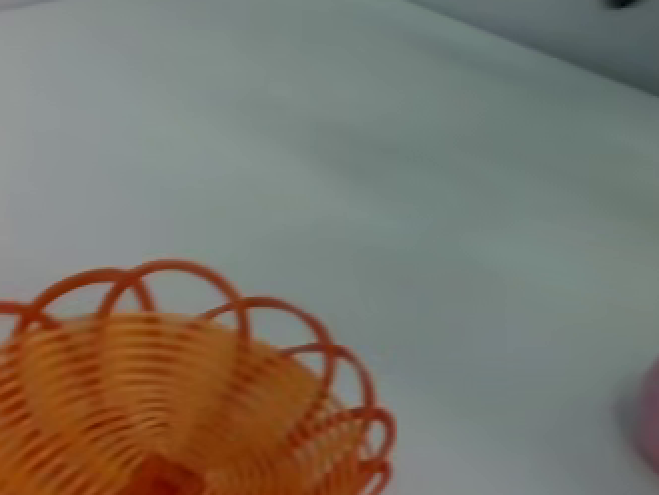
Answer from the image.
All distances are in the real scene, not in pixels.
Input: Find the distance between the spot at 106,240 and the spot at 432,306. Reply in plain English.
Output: In the real scene, the spot at 106,240 and the spot at 432,306 are separated by 5.5 inches, point to point.
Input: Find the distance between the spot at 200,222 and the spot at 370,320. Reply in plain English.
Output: In the real scene, the spot at 200,222 and the spot at 370,320 are separated by 3.7 inches, point to point.
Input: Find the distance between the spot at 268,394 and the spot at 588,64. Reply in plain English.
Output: In the real scene, the spot at 268,394 and the spot at 588,64 are separated by 25.0 inches, point to point.
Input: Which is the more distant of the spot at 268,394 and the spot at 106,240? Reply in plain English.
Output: Ranking the spot at 268,394 and the spot at 106,240 by depth, the farther comes out as the spot at 106,240.
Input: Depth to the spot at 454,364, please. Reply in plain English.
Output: The spot at 454,364 is at a depth of 19.2 inches.
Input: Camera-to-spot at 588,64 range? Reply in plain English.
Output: The depth at the spot at 588,64 is 36.8 inches.
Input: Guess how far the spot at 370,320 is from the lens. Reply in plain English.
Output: By my estimate, the spot at 370,320 is 19.8 inches from the camera.
